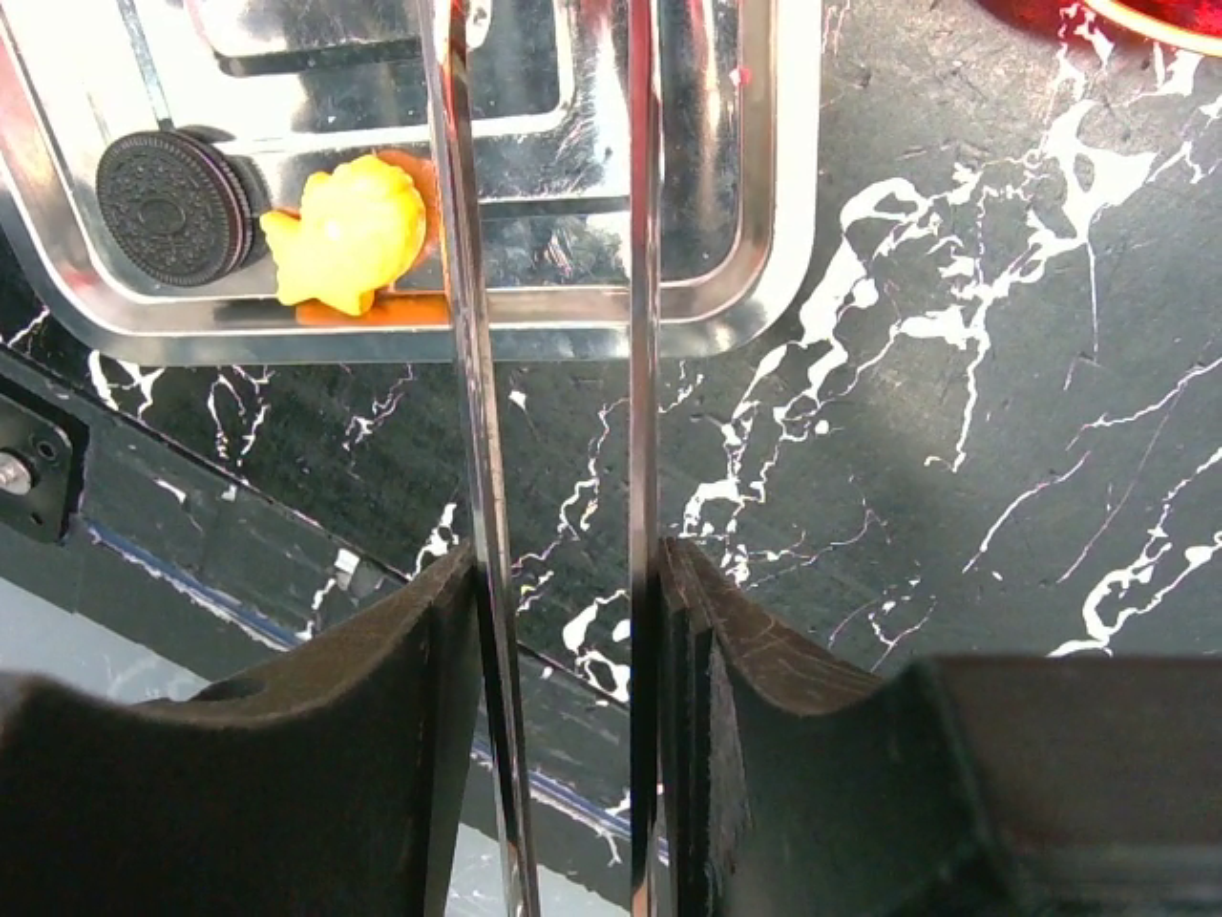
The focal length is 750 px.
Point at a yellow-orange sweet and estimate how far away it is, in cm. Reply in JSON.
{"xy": [346, 234], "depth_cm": 21.7}
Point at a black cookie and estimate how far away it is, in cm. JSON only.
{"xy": [176, 184], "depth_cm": 22.2}
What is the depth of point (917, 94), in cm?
18.7
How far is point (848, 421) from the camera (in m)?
0.232
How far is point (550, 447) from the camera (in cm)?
25.8
